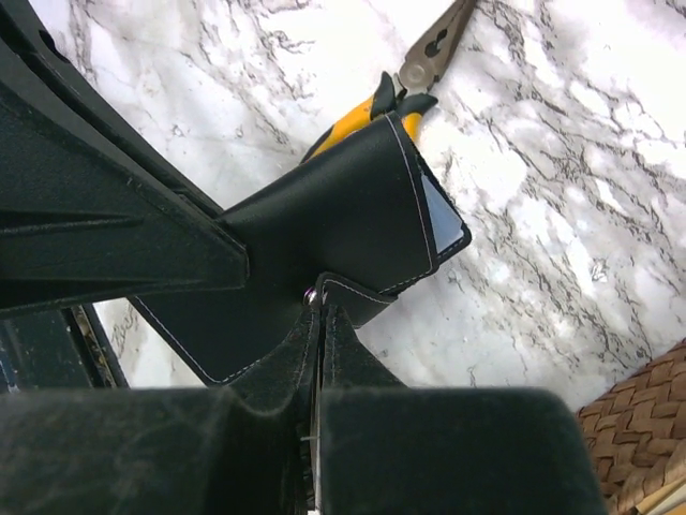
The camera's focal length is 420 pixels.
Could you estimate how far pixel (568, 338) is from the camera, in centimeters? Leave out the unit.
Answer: 20.6
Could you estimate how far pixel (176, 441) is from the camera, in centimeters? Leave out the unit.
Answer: 3.1
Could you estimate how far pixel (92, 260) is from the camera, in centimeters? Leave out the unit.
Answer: 11.8
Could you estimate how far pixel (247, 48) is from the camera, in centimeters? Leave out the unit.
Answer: 25.8
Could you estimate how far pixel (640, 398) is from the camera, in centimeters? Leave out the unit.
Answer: 17.2
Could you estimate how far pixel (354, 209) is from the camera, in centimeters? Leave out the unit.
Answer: 13.5
